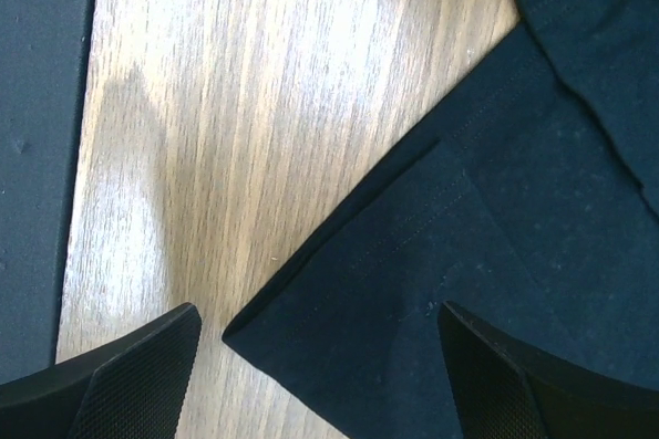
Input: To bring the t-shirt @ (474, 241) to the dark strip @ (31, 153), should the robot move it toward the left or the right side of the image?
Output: left
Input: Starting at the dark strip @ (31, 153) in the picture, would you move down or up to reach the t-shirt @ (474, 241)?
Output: down
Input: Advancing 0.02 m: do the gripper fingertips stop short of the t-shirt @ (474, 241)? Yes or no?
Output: yes
